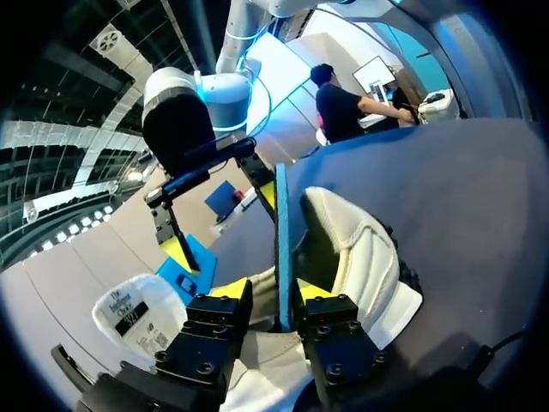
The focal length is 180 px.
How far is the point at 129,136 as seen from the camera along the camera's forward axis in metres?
4.258

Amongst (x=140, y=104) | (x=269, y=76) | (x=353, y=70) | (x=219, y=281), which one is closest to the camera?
(x=219, y=281)

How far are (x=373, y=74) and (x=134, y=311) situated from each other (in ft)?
8.799

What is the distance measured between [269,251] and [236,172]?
76.12 inches

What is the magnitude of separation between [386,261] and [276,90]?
1.817 m

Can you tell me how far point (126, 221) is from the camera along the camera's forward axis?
1864 mm

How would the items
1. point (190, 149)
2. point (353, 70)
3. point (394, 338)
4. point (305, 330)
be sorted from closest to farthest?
point (305, 330) < point (394, 338) < point (190, 149) < point (353, 70)

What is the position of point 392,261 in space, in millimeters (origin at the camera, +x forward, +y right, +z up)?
(93, 75, -32)

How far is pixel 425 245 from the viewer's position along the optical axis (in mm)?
129

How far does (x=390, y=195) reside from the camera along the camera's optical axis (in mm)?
223

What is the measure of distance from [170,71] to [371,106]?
1070mm

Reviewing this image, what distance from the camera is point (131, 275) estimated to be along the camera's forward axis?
60.95 inches

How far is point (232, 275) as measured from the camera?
0.422 m

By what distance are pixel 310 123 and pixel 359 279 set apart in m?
2.145

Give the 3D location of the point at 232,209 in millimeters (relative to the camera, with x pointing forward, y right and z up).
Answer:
(1722, -384, 11)

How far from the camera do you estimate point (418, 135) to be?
9.97 inches

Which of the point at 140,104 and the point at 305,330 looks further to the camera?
the point at 140,104

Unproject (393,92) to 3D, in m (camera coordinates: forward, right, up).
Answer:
(1.460, 1.435, 1.404)

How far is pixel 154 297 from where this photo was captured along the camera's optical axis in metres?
0.103

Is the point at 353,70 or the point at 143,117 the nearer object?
the point at 143,117

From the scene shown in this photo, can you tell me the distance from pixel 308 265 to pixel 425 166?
237 mm

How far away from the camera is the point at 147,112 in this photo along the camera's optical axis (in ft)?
0.370

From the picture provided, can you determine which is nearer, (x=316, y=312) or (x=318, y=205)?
(x=316, y=312)
